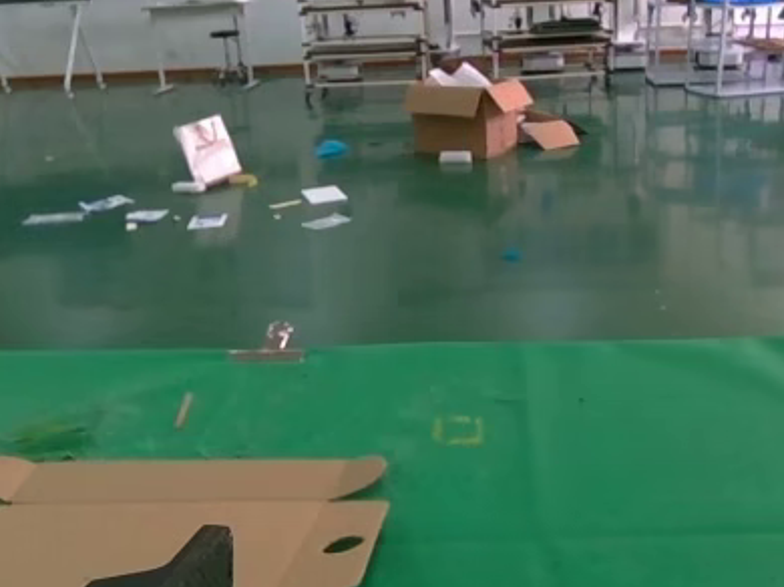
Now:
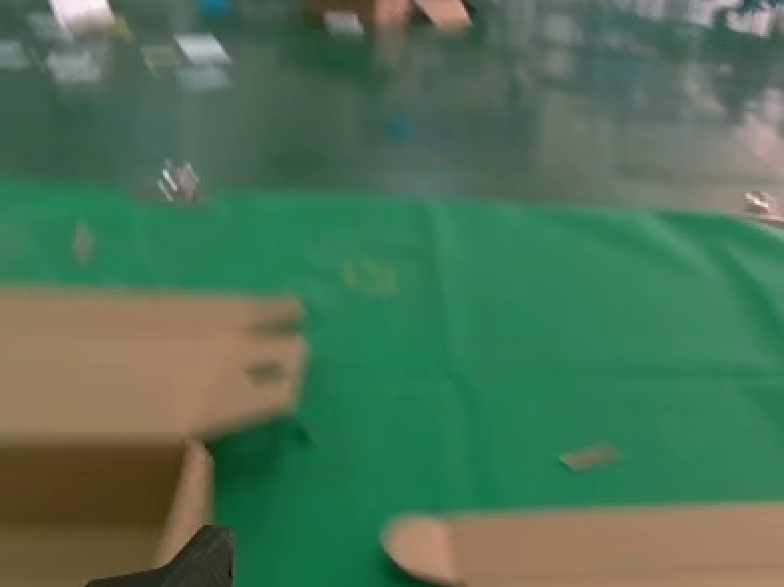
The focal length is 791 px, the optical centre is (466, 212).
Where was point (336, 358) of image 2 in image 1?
[420, 523]
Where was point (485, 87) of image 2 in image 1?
[601, 208]
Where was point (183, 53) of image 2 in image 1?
[310, 203]
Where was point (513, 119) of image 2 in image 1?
[632, 238]
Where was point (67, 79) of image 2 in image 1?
[206, 239]
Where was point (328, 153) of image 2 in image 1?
[448, 288]
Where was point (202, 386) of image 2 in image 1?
[278, 562]
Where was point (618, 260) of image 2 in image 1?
[720, 396]
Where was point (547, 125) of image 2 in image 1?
[667, 241]
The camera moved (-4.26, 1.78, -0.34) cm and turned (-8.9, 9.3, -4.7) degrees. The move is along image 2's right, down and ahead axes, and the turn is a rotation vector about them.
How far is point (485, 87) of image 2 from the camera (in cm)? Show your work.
Same point in image 1: (601, 208)
Lens distortion: small
With the camera's turn undone = (601, 208) rotated by (8.9, -9.3, 4.7) degrees = (477, 91)
Shift in x = 477 - 485 = -8 px, too small to triangulate
Depth ≈ 381.5 cm
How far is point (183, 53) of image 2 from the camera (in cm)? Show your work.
Same point in image 1: (310, 203)
Lens distortion: small
With the camera's turn undone = (310, 203) rotated by (8.9, -9.3, 4.7) degrees = (174, 56)
Shift in x = 174 - 183 = -9 px, too small to triangulate
Depth ≈ 376.9 cm
